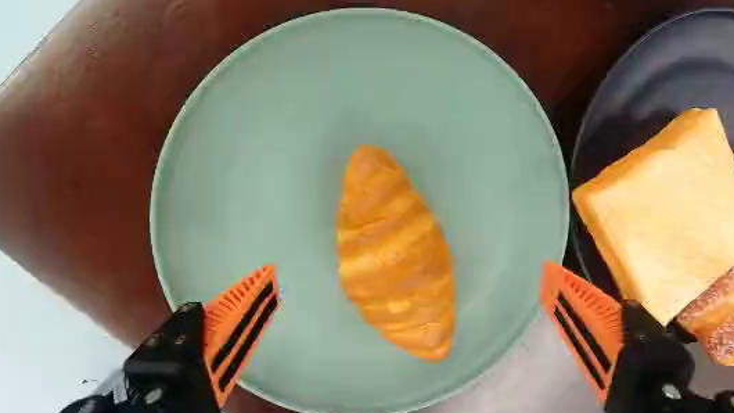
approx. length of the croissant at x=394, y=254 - 0.120 m.
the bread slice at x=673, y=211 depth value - 0.215 m.
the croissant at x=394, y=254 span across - 0.063 m.
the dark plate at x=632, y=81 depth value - 0.233 m.
